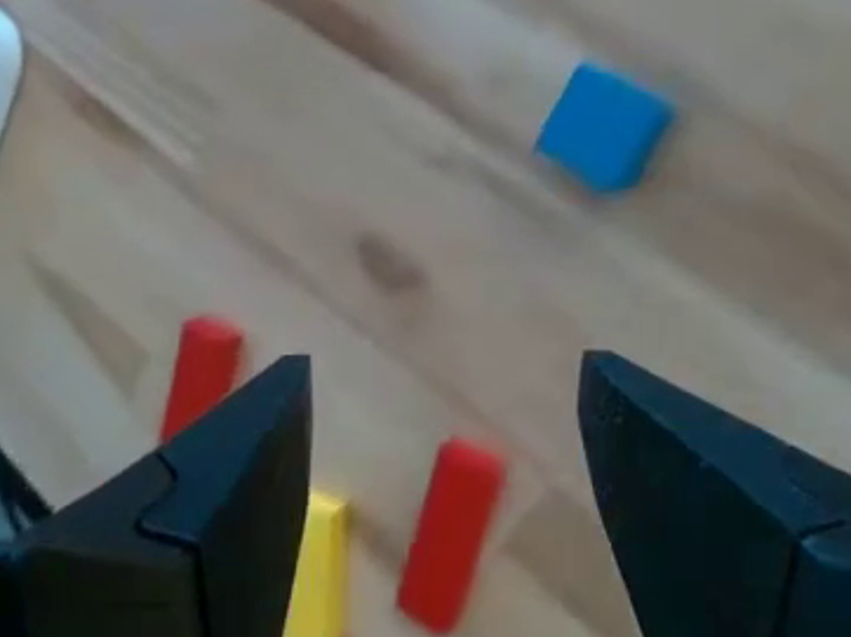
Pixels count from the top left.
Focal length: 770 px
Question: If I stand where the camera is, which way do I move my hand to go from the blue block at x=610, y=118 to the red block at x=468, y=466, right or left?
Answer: left

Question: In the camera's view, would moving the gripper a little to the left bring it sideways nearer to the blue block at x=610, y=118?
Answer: no

